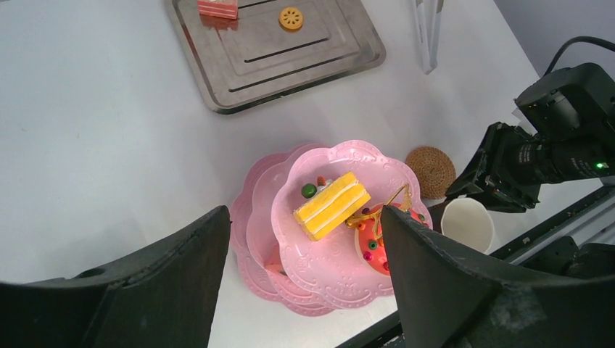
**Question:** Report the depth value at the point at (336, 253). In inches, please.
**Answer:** 11.6

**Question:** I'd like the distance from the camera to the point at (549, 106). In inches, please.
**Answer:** 12.2

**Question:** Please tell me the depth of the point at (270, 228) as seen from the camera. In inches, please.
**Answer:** 14.9

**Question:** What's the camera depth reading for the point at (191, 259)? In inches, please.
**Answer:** 3.9

